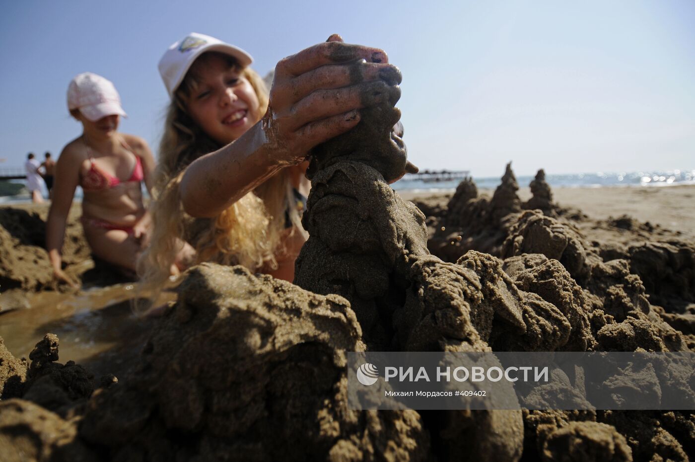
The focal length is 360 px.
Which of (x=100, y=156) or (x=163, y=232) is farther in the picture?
(x=100, y=156)

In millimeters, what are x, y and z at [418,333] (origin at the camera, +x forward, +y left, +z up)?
(1117, -218, -314)

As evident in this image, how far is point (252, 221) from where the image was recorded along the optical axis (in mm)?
3357

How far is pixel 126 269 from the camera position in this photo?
5.23 m

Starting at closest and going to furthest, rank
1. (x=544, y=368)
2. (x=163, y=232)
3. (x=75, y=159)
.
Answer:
(x=544, y=368) < (x=163, y=232) < (x=75, y=159)

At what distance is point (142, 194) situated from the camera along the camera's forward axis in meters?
5.72

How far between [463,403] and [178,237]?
3.21 m

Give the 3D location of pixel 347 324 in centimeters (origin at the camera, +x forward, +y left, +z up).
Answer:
(106, 0, -27)

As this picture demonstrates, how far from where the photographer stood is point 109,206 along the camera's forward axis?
17.2ft

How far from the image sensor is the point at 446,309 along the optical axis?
43.3 inches

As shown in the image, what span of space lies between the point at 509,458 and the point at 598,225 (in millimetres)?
4201

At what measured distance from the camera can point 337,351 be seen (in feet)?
3.34

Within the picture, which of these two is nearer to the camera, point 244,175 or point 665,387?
point 665,387

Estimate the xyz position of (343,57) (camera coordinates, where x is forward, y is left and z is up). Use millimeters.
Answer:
(1537, 18, 733)

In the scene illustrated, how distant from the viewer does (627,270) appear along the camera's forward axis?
78.8 inches

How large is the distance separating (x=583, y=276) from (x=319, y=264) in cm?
140

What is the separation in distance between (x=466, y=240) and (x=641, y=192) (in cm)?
912

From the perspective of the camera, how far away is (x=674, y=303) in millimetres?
2305

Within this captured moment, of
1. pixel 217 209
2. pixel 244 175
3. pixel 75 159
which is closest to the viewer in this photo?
pixel 244 175

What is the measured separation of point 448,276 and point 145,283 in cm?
337

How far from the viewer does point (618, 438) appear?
1010mm

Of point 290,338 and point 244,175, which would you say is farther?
point 244,175

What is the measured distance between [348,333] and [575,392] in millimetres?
791
